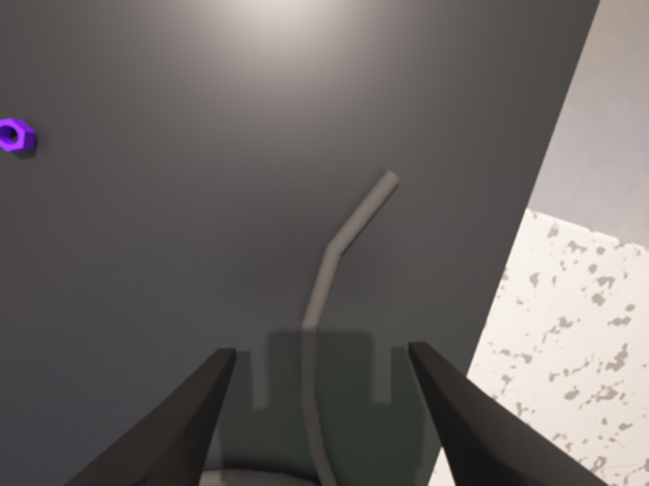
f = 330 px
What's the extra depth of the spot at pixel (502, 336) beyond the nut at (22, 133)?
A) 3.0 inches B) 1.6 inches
B
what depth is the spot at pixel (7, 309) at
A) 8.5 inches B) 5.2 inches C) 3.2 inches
B
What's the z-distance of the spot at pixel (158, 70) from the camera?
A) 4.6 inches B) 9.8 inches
A
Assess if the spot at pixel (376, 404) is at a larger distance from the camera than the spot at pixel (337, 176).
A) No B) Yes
B
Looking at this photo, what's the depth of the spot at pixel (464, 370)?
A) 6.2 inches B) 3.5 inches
A
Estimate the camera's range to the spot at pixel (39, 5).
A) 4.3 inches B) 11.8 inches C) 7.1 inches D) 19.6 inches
A
